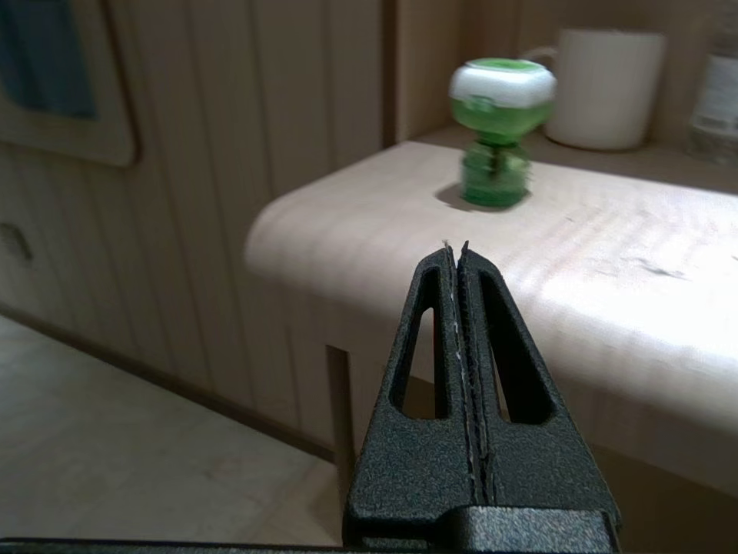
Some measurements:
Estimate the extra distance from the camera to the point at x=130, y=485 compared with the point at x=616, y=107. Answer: 26 inches.
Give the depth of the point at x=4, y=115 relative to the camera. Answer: It's 43 inches away.
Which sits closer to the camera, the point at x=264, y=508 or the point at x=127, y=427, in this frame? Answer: The point at x=264, y=508 is in front.
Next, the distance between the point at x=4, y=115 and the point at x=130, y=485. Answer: I get 32 inches.
